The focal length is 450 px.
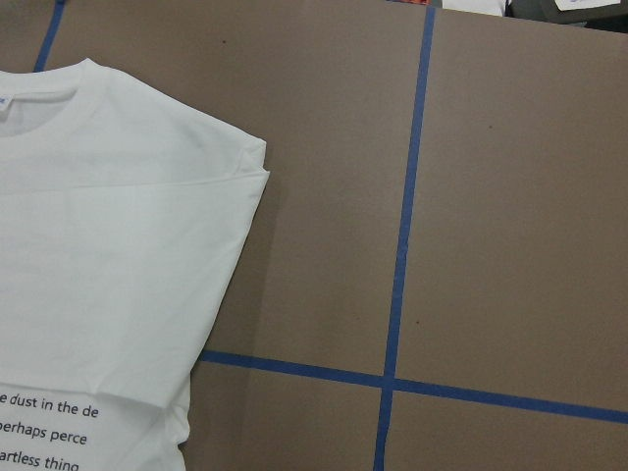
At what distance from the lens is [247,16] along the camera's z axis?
49.5cm

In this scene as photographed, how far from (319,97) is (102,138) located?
0.734 feet

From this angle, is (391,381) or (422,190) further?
(422,190)

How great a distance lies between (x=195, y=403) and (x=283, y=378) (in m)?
0.079

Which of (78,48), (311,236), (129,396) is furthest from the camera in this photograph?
(78,48)

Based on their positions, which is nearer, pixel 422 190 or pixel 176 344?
pixel 176 344

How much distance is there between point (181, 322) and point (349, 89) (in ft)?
0.938

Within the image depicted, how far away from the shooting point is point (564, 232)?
0.440 m

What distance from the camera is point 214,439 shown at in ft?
1.274

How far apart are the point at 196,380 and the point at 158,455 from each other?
65 millimetres

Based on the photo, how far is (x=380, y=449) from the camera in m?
0.389

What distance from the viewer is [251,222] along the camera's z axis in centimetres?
42.4

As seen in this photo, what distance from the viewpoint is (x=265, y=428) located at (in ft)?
1.284

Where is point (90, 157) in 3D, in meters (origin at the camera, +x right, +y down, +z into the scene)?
(-0.223, -0.076, 0.451)

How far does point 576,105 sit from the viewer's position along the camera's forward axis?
47.5cm

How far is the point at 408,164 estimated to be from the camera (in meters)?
0.455

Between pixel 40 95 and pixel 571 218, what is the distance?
1.800 ft

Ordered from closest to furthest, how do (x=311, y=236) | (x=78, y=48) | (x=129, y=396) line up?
(x=129, y=396)
(x=311, y=236)
(x=78, y=48)

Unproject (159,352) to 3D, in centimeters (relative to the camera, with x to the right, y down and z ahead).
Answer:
(-13.3, 10.1, 38.6)

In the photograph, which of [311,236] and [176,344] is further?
[311,236]

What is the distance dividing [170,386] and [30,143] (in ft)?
0.936

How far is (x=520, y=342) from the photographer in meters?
0.414

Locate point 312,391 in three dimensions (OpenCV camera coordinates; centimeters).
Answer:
(-0.2, 13.8, 40.0)
